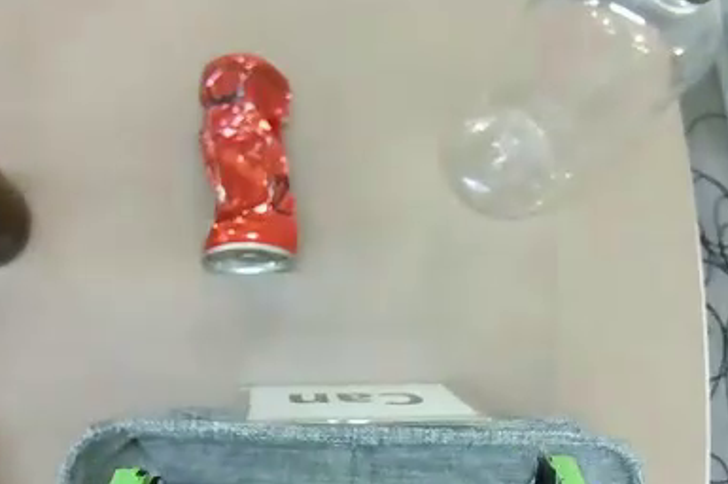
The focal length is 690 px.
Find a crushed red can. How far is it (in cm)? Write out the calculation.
Position in the image: (244, 89)
Edge pixels: (246, 53), (250, 272)
Apparent size = √((250 - 246)² + (272 - 53)²) = 219 px
Physical size ≈ 12.6 cm
Distance = focal length · physical size / apparent size = 690 · 12.6 / 219 = 39.7 cm
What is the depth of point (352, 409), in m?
0.329
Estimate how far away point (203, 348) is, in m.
0.386
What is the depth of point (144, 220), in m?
0.397
